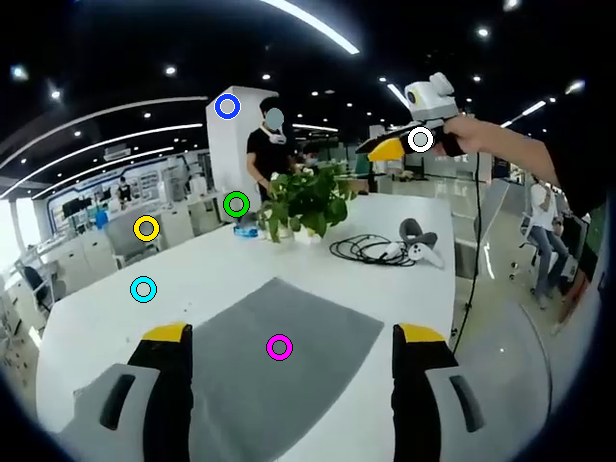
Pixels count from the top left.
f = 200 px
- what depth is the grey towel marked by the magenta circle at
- Roughly 36 cm
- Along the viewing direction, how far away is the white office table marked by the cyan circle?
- Roughly 56 cm
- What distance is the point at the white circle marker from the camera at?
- Roughly 22 cm
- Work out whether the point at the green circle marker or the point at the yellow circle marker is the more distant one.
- The point at the green circle marker
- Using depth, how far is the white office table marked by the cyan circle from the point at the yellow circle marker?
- Roughly 188 cm
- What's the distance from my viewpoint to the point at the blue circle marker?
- Roughly 284 cm
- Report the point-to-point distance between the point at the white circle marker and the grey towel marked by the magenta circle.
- Roughly 43 cm
